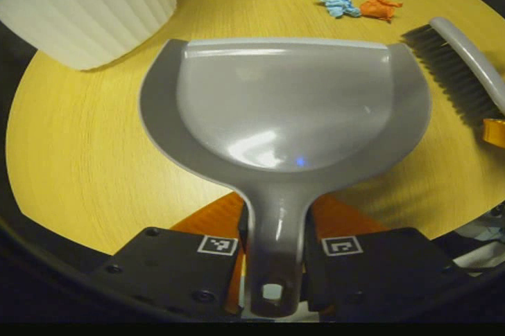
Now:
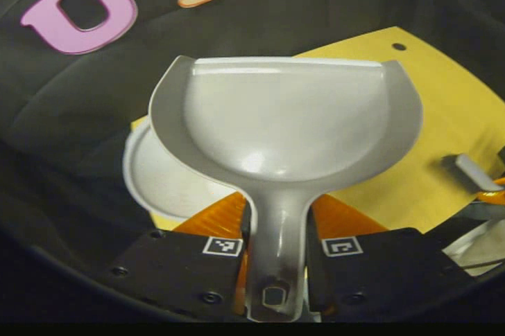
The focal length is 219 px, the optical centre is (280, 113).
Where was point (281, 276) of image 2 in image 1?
on the gripper
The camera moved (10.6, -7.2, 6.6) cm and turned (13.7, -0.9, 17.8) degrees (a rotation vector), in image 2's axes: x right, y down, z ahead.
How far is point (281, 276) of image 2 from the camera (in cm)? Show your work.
In image 1: it moves with the camera, so can't triangulate
Depth: about 8.1 cm
